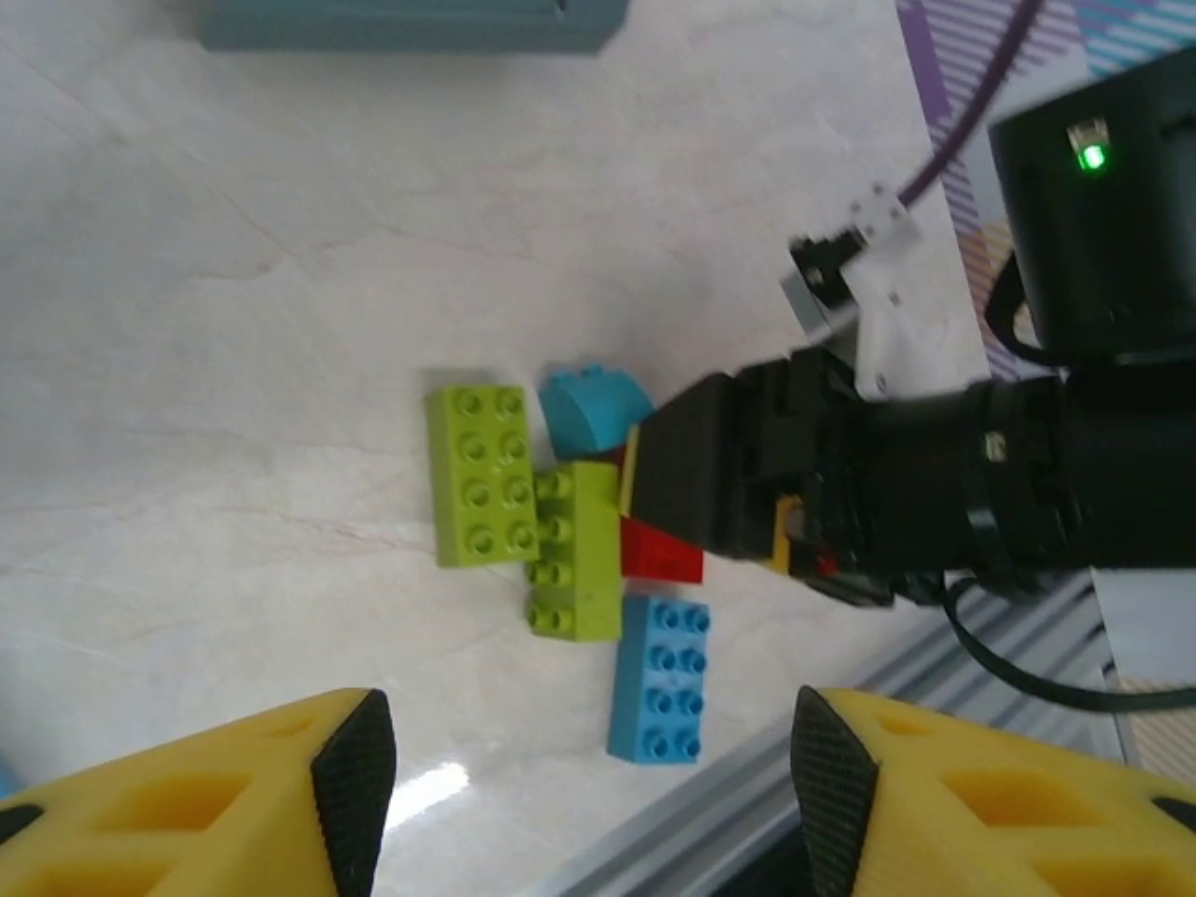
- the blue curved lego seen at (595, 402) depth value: 27.6 centimetres
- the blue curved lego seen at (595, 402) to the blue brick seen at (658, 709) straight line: 12.0 centimetres
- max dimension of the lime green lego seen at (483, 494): 6.1 centimetres
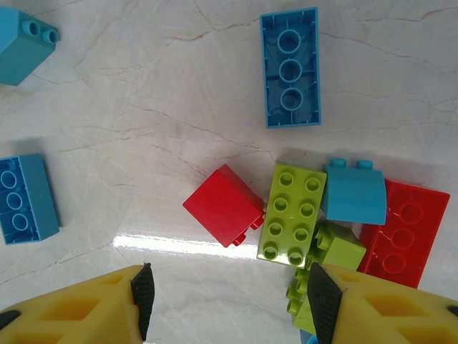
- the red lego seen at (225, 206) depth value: 16.8 centimetres
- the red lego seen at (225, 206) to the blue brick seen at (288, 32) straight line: 10.6 centimetres
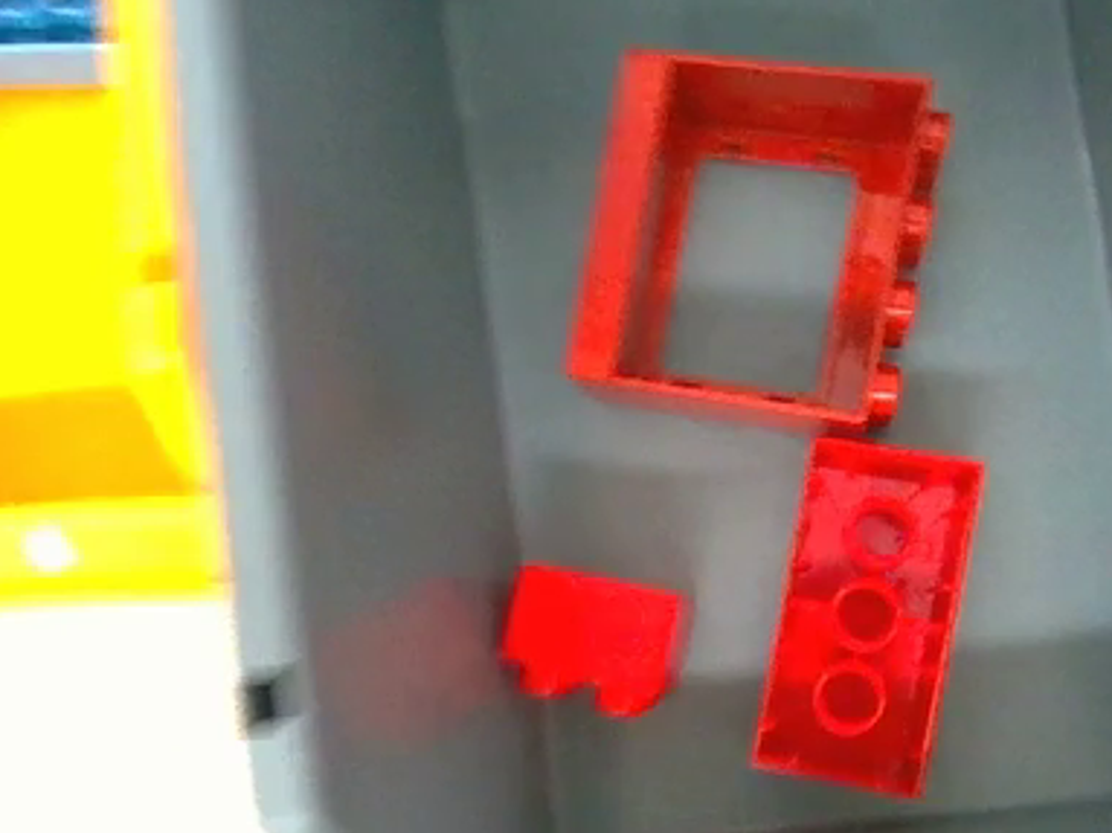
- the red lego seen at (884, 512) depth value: 21.7 centimetres
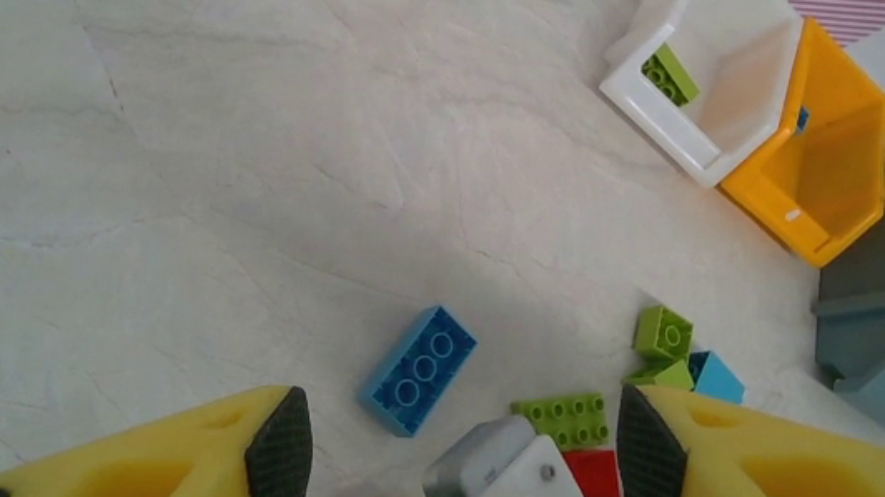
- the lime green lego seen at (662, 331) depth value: 43.9 centimetres
